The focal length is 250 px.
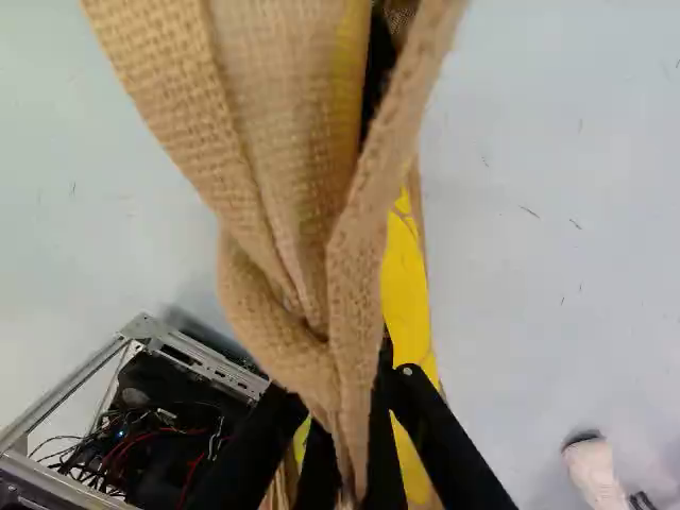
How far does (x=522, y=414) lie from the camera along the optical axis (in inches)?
25.30

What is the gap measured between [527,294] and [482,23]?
44.9cm

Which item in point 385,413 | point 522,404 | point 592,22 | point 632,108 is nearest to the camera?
point 385,413

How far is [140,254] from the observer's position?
496 millimetres

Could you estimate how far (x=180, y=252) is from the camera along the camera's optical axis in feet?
1.61

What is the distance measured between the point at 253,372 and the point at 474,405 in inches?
21.40

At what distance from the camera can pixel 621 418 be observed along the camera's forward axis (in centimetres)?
64.4

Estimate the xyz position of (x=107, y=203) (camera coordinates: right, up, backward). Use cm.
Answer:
(-44.3, 11.3, -45.5)

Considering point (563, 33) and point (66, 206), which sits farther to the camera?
point (66, 206)

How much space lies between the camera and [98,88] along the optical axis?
14.88 inches

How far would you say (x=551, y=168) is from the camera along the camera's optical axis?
0.40m

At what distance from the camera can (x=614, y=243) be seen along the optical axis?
448 millimetres

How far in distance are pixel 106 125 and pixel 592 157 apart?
30.68 inches

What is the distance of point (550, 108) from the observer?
0.37 m

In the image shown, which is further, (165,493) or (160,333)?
(160,333)

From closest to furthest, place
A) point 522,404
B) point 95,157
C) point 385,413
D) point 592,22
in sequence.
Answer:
point 385,413
point 592,22
point 95,157
point 522,404

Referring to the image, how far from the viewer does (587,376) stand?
0.58 metres

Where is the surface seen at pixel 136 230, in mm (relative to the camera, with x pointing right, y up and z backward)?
(-404, 67, -475)

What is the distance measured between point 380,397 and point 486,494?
0.05 m

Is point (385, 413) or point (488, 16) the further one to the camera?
point (488, 16)

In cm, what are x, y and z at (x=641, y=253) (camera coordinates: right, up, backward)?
(53.6, 2.2, -45.4)

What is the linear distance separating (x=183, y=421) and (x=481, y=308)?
2.000 ft

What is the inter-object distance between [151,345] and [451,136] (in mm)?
636
